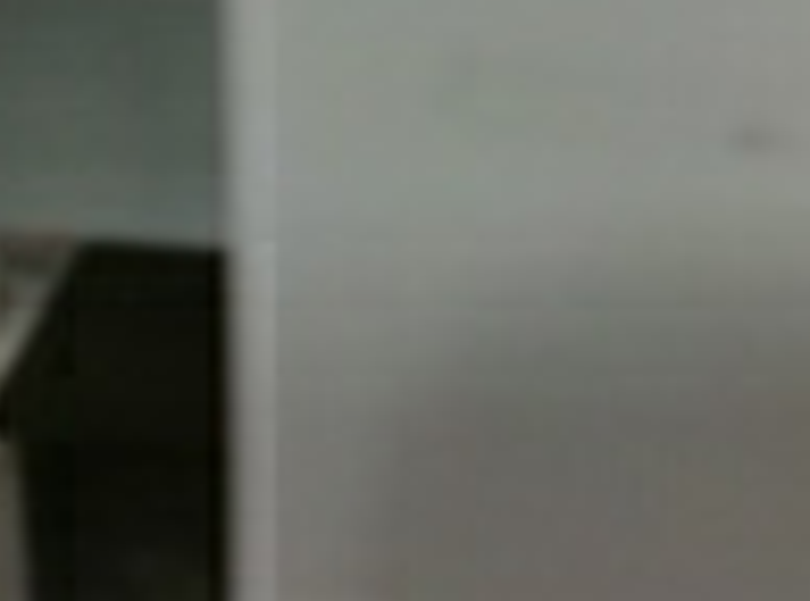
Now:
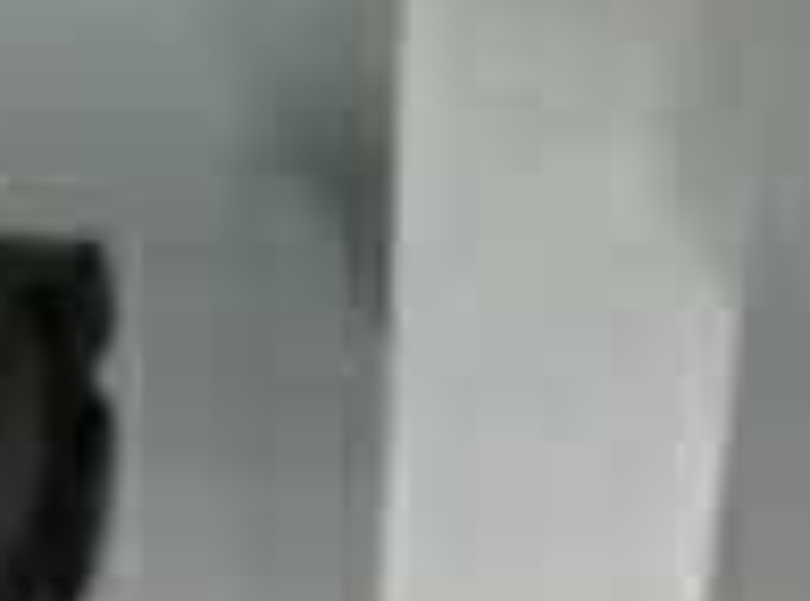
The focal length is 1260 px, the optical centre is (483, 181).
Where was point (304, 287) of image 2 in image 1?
out of view
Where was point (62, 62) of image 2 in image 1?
out of view
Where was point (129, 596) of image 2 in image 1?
out of view
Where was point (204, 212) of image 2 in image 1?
out of view
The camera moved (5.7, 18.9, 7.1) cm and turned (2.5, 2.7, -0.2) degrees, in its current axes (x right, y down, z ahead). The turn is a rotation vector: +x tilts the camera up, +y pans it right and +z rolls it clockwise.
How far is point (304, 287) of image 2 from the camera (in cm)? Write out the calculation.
Same point in image 1: out of view, so can't triangulate
Depth ≈ 11.5 cm
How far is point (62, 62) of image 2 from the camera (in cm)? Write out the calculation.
Same point in image 1: out of view, so can't triangulate
Depth ≈ 10.7 cm
